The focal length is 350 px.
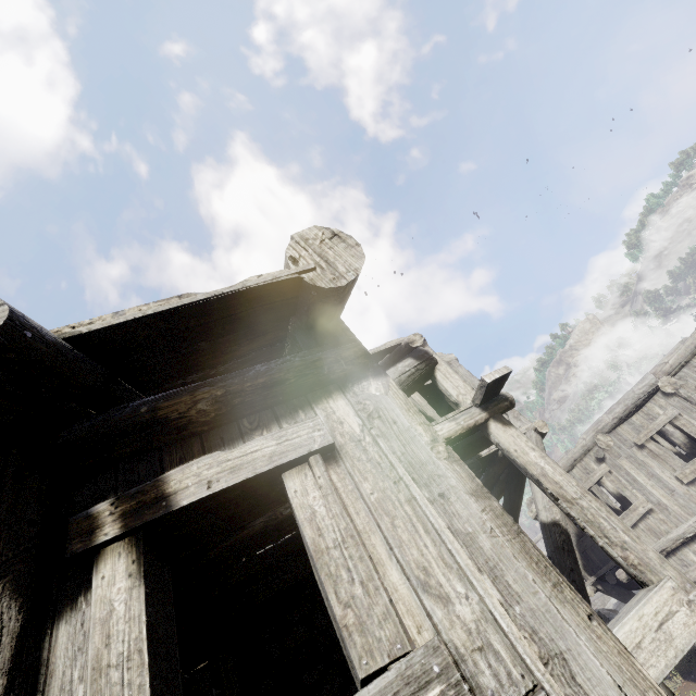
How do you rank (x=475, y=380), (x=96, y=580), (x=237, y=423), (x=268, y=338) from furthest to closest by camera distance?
(x=475, y=380) > (x=268, y=338) > (x=237, y=423) > (x=96, y=580)

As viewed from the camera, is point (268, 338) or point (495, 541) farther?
point (268, 338)

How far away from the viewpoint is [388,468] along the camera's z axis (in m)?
1.97

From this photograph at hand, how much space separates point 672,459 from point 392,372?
351 inches

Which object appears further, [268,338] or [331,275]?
[268,338]

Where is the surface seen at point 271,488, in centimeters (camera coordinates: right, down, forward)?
(-45, 82, 203)

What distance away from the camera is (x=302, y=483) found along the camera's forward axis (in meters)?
1.88

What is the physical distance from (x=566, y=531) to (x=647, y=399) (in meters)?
5.94

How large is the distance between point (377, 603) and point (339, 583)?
0.18m

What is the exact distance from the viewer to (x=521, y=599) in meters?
1.46

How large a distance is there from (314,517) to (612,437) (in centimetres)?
1170

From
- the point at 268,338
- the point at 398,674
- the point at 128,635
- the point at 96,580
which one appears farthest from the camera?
the point at 268,338

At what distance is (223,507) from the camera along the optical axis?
193 centimetres

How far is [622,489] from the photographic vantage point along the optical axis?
32.3 ft

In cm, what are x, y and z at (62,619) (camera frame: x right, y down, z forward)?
(-123, 117, 150)

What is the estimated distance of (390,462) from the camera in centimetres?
199

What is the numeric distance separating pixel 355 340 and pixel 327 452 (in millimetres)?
908

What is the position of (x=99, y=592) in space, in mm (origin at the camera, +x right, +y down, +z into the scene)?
(-1097, 1078, 1536)

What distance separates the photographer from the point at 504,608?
4.85ft

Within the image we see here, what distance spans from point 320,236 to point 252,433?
4.68 feet

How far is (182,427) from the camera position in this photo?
2.18 metres

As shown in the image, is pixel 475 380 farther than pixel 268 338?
Yes

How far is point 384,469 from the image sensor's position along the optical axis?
1.96 m
